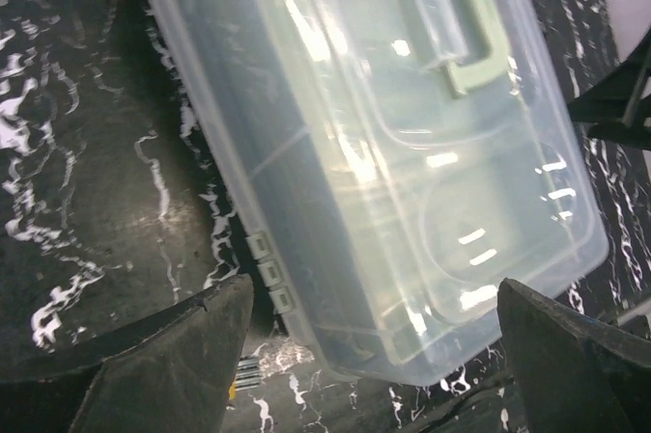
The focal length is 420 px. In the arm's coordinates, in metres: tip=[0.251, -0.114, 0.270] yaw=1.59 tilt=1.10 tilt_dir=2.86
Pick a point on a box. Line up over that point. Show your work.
Box: pixel (380, 110)
Where the gripper would land: (230, 290)
Error right in the image ≈ 0.029 m
Error up in the image ≈ 0.089 m
Image right, in the arm's axes = (cos(yaw), sin(yaw)) = (cos(1.59), sin(1.59)) = (-0.019, 1.000)
Image up, in the arm's axes = (-sin(yaw), cos(yaw)) = (-1.000, -0.019)
Move = error right × image right + error up × image up = 0.029 × (-0.019, 1.000) + 0.089 × (-1.000, -0.019) = (-0.090, 0.027) m
Goal = tip + move = (0.251, -0.114) + (-0.090, 0.027) = (0.161, -0.087) m
Length of the move = √((-0.090)² + 0.027²) = 0.094 m
Already lined up (within 0.02 m)? 0.094 ≥ 0.02, so no
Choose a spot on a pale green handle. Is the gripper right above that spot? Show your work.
Pale green handle: pixel (470, 76)
Where the gripper would land: (230, 290)
Error right in the image ≈ 0.088 m
Error up in the image ≈ 0.123 m
Image right, in the arm's axes = (cos(yaw), sin(yaw)) = (cos(1.59), sin(1.59)) = (-0.019, 1.000)
Image up, in the arm's axes = (-sin(yaw), cos(yaw)) = (-1.000, -0.019)
Move = error right × image right + error up × image up = 0.088 × (-0.019, 1.000) + 0.123 × (-1.000, -0.019) = (-0.125, 0.086) m
Goal = tip + move = (0.251, -0.114) + (-0.125, 0.086) = (0.126, -0.028) m
Length of the move = √((-0.125)² + 0.086²) = 0.152 m
Lined up (within 0.02 m)? 0.152 ≥ 0.02, so no
